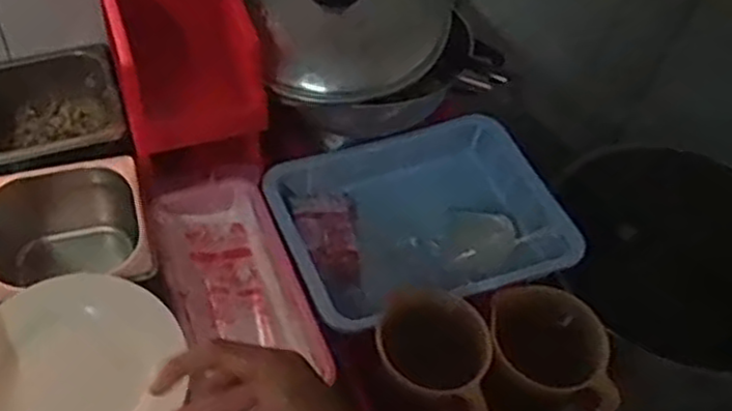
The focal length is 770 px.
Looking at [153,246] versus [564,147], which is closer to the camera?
[153,246]

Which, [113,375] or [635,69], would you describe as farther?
[635,69]

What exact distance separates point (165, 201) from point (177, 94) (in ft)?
0.38

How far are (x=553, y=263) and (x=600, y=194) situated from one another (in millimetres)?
389

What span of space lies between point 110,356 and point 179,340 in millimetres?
62

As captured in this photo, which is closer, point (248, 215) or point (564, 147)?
point (248, 215)

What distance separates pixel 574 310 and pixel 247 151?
14.28 inches

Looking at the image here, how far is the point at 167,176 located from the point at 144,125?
6.5 cm

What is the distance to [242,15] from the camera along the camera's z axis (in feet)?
2.48

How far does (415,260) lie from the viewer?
869 mm

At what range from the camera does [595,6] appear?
1.21 m

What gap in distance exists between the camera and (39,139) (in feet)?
2.87

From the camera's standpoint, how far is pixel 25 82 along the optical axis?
97.8 cm

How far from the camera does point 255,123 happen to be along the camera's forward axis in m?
0.77

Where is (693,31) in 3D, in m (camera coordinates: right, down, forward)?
(0.461, -0.247, 1.176)

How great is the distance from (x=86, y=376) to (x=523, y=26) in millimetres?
911

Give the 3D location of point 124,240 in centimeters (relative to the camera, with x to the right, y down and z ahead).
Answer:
(-27.3, 4.0, 85.0)

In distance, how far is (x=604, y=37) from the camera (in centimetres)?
125.3

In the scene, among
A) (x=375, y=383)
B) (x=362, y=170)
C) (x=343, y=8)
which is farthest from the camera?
(x=362, y=170)

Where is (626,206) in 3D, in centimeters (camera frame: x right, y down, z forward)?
(37.7, 0.3, 118.3)

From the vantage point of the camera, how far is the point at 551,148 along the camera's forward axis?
4.562 feet

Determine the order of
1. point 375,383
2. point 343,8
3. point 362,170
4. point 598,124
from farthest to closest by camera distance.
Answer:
point 598,124
point 362,170
point 343,8
point 375,383

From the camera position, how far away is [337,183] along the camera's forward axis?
911 millimetres
